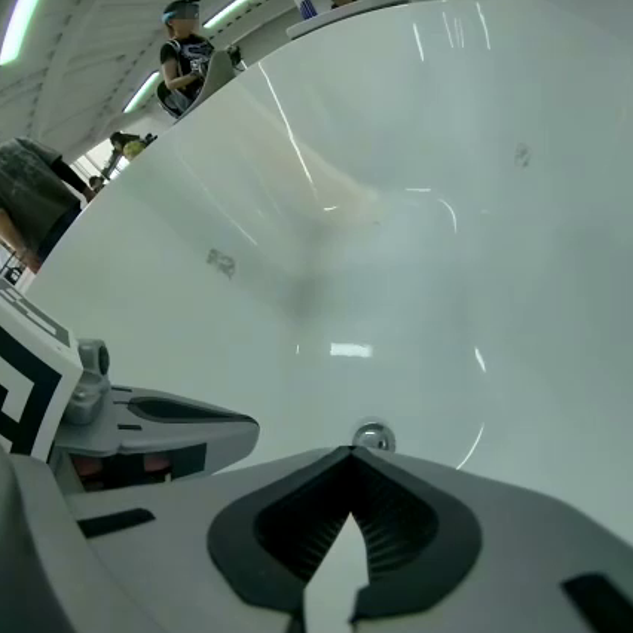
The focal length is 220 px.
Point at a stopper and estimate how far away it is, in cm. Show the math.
Pixel: (375, 439)
Endpoints: (352, 436), (394, 436)
Size in pixels = 394 - 352 = 42 px
True size ≈ 6.4 cm
Depth = focal length * true size / size in pixels = 220 * 6.4 / 42 = 33.5 cm
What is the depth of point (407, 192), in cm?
54.1
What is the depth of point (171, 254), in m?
0.286
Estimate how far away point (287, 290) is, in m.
0.499
